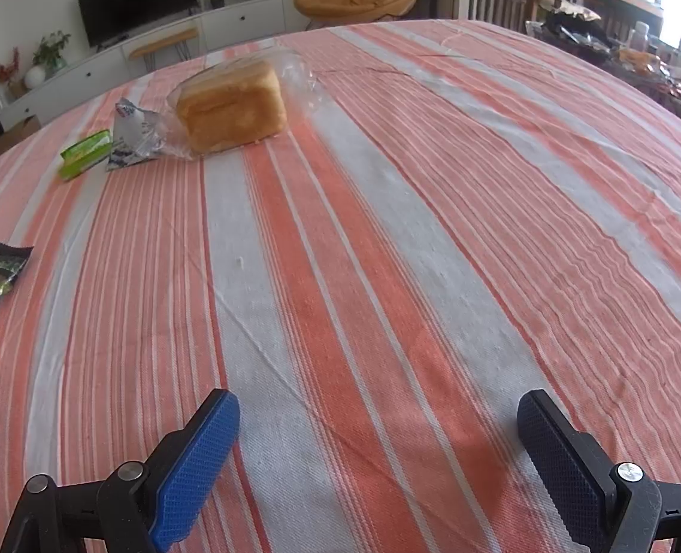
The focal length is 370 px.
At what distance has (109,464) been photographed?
0.10 meters

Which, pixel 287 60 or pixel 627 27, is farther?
pixel 627 27

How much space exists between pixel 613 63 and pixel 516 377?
2.412 ft

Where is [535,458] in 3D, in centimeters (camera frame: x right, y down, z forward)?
(5.6, 5.3, 8.7)

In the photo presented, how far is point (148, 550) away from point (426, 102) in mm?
306

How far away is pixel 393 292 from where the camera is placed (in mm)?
145

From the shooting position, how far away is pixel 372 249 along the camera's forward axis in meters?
0.16

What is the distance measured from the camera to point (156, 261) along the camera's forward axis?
0.17 m

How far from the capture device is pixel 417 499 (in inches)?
3.68

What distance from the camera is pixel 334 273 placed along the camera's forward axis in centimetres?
15.5

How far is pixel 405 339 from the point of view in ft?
0.43

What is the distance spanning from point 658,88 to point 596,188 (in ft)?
1.62

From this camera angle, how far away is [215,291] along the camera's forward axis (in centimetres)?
15.4

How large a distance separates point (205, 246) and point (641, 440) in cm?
20.7

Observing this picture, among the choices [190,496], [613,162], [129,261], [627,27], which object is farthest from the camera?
[627,27]

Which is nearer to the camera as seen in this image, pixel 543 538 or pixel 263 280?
pixel 543 538

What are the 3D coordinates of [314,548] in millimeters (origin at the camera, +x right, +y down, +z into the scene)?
(-10, 79, 86)
